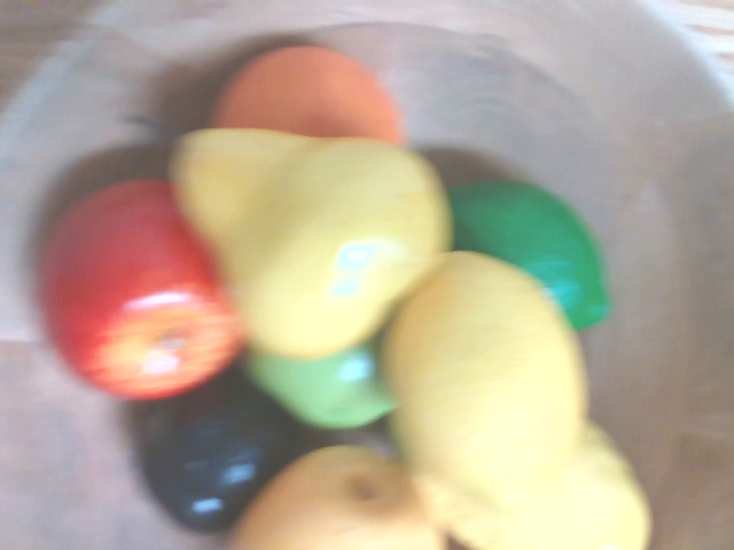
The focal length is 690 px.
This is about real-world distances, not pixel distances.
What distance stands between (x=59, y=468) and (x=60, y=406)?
0.025 metres

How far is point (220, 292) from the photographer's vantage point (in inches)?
9.88

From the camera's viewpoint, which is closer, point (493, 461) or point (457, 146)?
point (493, 461)

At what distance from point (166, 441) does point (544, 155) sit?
8.49 inches

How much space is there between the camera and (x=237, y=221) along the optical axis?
23.3 centimetres

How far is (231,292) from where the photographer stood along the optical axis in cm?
24.1

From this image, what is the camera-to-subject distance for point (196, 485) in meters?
0.278

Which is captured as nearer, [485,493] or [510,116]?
[485,493]

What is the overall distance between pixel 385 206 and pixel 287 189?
0.108ft

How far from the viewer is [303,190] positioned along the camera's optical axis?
22.6 cm

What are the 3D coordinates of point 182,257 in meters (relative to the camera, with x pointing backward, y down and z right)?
(-0.245, -0.004, -0.065)

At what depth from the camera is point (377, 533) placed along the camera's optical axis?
0.259 metres

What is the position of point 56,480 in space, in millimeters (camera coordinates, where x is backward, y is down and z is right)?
(-282, 85, -125)

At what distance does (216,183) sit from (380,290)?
66 millimetres

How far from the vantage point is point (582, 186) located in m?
0.343

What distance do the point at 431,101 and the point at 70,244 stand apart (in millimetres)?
169

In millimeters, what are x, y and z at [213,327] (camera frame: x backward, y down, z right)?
(-256, 22, -57)

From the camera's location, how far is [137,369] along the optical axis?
252 millimetres

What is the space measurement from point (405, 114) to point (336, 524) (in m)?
0.182

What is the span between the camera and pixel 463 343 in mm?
243

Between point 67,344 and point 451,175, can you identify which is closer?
point 67,344
